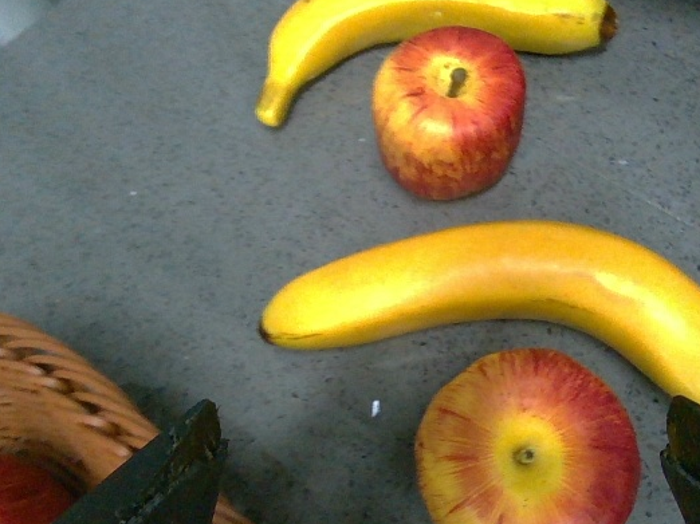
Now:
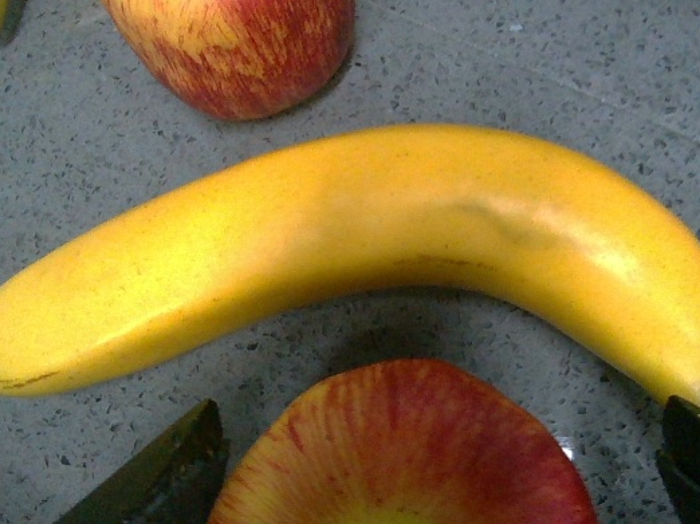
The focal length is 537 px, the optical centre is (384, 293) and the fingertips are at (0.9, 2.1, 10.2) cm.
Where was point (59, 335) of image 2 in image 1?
[330, 312]
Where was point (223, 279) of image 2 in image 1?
[429, 294]
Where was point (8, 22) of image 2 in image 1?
[286, 117]
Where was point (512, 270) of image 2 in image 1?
[604, 315]
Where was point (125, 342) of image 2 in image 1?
[366, 322]
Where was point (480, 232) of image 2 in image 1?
[588, 290]
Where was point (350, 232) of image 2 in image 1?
[509, 278]
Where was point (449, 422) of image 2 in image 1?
[564, 376]
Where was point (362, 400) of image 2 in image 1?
[520, 360]
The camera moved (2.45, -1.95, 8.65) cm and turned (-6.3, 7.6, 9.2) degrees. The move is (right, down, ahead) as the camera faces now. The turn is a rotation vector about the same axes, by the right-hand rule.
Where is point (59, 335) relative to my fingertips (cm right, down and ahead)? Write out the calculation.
In image 1: (330, 312)
Lens distortion: small
With the camera's turn undone = (330, 312) rotated by (6.3, -7.6, -9.2) degrees = (256, 267)
Disparity in x = 256 − 59 = 197 px
Pixels from centre = 256 − 384 = -128 px
Depth = (focal length × move right − pixels from centre × move ahead) ÷ disparity = (537 × 2.45 − (-128) × 8.65) ÷ 197 = (1315.65 − (-1107.2)) ÷ 197 = 2422.85 ÷ 197 = 12.3 cm
Right of the camera = (x − centre x) × depth ÷ focal length = (59 − 384) × 12.3 ÷ 537 = -7.4 cm
Down from the camera = (y − centre y) × depth ÷ focal length = (335 − 293) × 12.3 ÷ 537 = 1.0 cm
From the fingertips = (right, down, depth) − fingertips = (-7.4, 1.0, 12.3) − (0.9, 2.1, 10.2) = (-8.3, -1.1, 2.1) cm
Between the fingers? no
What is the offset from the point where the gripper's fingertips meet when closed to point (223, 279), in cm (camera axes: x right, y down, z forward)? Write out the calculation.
In image 1: (429, 294)
Lens distortion: small
With the camera's turn undone = (429, 294) rotated by (6.3, -7.6, -9.2) degrees = (353, 233)
Disparity in x = 353 − 223 = 130 px
Pixels from centre = 353 − 384 = -31 px
Depth = (focal length × move right − pixels from centre × move ahead) ÷ disparity = (537 × 2.45 − (-31) × 8.65) ÷ 130 = (1315.65 − (-268.15)) ÷ 130 = 1583.8 ÷ 130 = 12.2 cm
Right of the camera = (x − centre x) × depth ÷ focal length = (223 − 384) × 12.2 ÷ 537 = -3.7 cm
Down from the camera = (y − centre y) × depth ÷ focal length = (279 − 293) × 12.2 ÷ 537 = -0.3 cm
From the fingertips = (right, down, depth) − fingertips = (-3.7, -0.3, 12.2) − (0.9, 2.1, 10.2) = (-4.6, -2.4, 2.0) cm
Between the fingers? no
